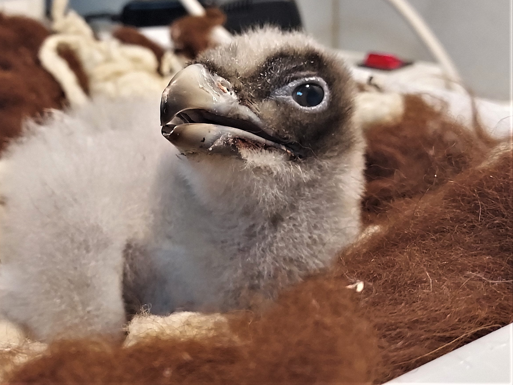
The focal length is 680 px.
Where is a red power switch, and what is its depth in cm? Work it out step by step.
Pixel: (383, 61)
Opposite edges: (364, 60), (411, 63)
Size in pixels = sqrt((411 - 364)^2 + (63 - 60)^2) = 47 px
Actual size: about 2.2 cm
Distance from the camera = focal length * actual size / size in pixels = 680 * 2.2 / 47 = 31.8 cm
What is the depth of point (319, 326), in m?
0.137
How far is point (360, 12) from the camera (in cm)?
41.1
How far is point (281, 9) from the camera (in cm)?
33.9
